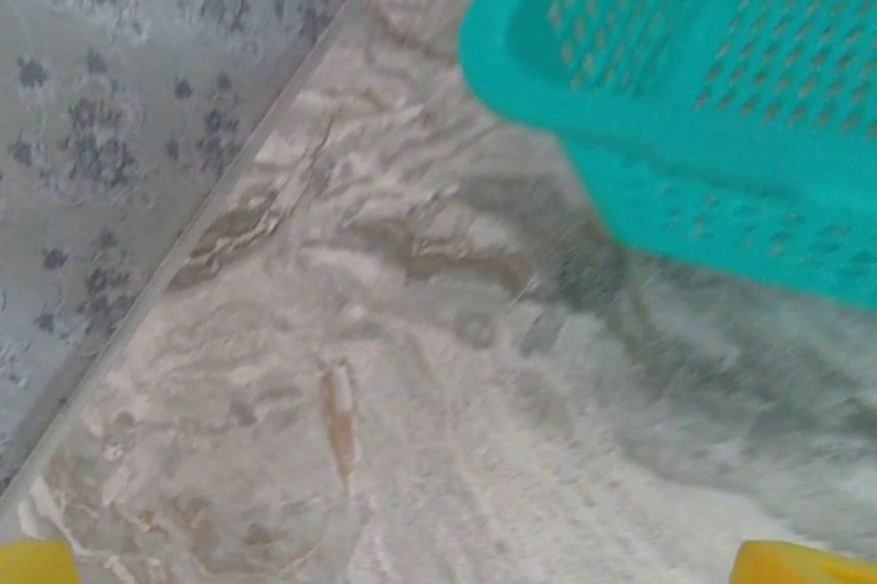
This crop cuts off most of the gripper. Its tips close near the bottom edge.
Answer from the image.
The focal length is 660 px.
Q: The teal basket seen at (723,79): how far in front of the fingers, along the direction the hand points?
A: Around 22.2 centimeters.
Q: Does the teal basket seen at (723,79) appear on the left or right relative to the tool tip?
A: Right.
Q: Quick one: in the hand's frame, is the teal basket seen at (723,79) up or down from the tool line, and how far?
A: Up: 5.1 centimeters.
